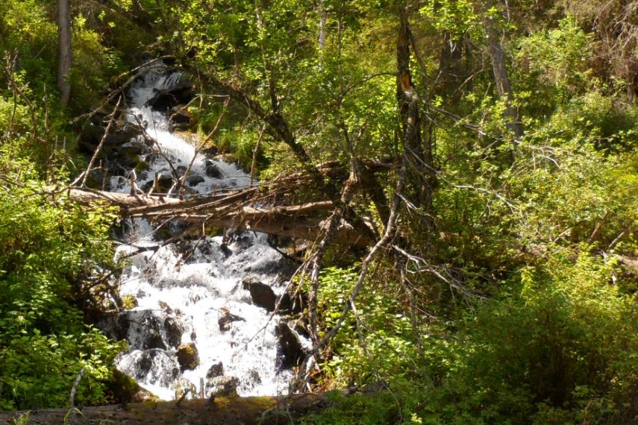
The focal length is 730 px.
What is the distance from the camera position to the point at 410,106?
9.76m

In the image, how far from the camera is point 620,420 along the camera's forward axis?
6.26 m

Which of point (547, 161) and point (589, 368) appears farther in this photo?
point (547, 161)

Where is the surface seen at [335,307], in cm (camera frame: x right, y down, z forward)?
(18, 121, 925)

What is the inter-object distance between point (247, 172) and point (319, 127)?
254 inches

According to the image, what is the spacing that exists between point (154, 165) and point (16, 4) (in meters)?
6.74

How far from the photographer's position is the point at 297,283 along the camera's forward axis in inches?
365

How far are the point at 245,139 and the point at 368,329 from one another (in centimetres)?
891

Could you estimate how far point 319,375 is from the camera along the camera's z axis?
348 inches

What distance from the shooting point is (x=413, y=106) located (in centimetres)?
968

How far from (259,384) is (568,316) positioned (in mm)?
4451

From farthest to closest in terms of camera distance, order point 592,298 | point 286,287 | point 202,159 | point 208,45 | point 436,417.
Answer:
point 202,159, point 208,45, point 286,287, point 592,298, point 436,417

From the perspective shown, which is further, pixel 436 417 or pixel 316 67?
pixel 316 67

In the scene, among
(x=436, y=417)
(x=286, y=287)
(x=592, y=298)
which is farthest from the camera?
(x=286, y=287)

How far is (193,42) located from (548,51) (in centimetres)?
889

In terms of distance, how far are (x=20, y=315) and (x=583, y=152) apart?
26.8 ft

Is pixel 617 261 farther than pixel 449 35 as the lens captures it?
No

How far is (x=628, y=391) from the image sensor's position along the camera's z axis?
20.7ft

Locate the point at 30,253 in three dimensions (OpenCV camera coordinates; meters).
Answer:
(-3.96, 0.56, 9.58)

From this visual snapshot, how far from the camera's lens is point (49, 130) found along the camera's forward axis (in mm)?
14315

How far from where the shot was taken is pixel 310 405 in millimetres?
7045

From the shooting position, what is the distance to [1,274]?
9.06m

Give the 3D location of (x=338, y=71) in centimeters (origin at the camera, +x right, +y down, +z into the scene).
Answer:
(24, -205, 1099)
